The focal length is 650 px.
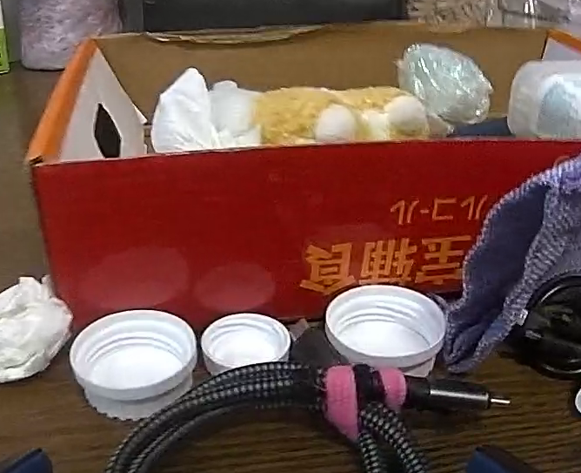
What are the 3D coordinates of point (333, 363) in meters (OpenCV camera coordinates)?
(0.014, 0.040, 0.204)

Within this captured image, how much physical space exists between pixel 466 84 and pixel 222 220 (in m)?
0.226

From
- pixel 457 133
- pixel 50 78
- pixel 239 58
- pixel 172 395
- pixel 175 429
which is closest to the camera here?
pixel 175 429

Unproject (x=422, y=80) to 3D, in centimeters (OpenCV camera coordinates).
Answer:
(8.0, -9.5, 38.1)

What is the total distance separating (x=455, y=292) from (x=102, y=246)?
13.4cm

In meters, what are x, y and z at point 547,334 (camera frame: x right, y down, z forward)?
(0.090, 0.033, 0.212)

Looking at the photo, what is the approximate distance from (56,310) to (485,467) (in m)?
0.150

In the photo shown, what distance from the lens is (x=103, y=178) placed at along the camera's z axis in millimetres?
195

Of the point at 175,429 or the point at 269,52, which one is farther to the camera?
the point at 269,52

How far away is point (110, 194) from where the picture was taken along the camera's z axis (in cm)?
19.9

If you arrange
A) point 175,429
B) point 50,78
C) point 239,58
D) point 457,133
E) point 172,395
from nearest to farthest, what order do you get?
point 175,429 → point 172,395 → point 457,133 → point 239,58 → point 50,78

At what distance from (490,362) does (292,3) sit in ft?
1.599

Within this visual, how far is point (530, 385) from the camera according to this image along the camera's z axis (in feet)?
0.696

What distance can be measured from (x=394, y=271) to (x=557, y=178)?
8.8 centimetres

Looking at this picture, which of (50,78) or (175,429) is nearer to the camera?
(175,429)

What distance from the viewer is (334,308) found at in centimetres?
22.2

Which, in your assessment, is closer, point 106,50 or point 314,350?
point 314,350

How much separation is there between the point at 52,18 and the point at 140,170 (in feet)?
1.584

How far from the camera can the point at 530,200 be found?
16.5 centimetres

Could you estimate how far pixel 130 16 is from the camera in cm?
65.7

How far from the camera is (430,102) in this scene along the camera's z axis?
0.379m

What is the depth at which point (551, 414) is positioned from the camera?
19.9 cm

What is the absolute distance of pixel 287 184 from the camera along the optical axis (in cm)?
20.8
